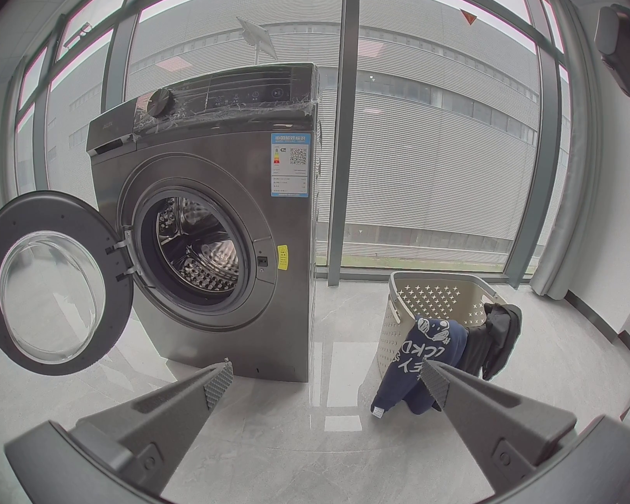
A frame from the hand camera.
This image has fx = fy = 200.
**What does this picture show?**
A dark front-loading washing machine with its door open stands beside a laundry basket with dark clothes hanging over its edge, in front of large windows.

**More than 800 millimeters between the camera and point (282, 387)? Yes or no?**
no

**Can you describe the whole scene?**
A dark grey front-loading washing machine with its round door open stands on a shiny pale floor, with a light-coloured laundry basket to its right and dark clothes draped over the basket's rim. Behind them, tall windows look out on a grey building with horizontal lines, and a curtain hangs at the right. Two grey gripper fingers reach in from the bottom of the view.

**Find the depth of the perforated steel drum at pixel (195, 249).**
548 millimeters

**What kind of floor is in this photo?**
A shiny, pale grey floor

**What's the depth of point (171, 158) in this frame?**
334 millimeters

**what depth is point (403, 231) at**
1195 millimeters

